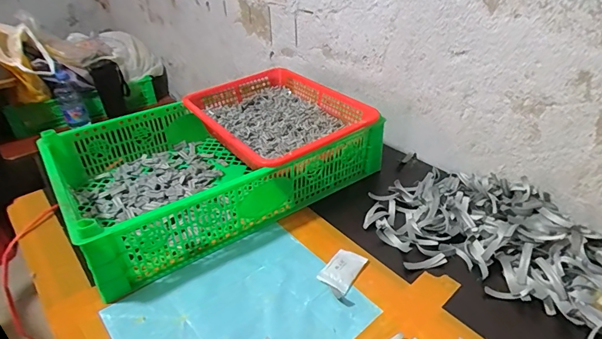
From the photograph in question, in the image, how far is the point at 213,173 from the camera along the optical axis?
632 millimetres

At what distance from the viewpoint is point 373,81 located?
0.734 m

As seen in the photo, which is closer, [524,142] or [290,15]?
[524,142]

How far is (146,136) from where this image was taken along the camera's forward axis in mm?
677

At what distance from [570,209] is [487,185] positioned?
11.2 cm

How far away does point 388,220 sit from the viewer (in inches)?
22.28

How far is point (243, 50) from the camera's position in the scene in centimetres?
106.1

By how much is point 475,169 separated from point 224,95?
0.471 m

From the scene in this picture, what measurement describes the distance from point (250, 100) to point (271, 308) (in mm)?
440

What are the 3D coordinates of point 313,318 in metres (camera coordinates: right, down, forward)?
(0.014, 0.167, 0.431)

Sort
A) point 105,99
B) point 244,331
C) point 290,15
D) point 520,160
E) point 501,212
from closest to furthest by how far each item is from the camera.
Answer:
point 244,331 < point 501,212 < point 520,160 < point 290,15 < point 105,99

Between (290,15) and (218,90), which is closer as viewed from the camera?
(218,90)

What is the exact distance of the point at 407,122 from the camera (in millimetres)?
710

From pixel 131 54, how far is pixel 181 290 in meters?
1.152

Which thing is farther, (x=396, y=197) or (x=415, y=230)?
(x=396, y=197)

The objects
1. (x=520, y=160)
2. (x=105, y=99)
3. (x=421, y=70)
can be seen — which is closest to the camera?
(x=520, y=160)

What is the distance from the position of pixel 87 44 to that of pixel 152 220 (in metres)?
1.086

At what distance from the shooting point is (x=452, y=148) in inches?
25.85

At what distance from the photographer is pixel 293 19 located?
0.839 meters

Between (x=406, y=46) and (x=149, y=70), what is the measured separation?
108.1 cm

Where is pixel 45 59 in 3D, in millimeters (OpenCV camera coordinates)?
(-763, -329, 1148)

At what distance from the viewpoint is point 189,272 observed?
486mm

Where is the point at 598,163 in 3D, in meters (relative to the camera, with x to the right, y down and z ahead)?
(0.387, -0.007, 0.500)
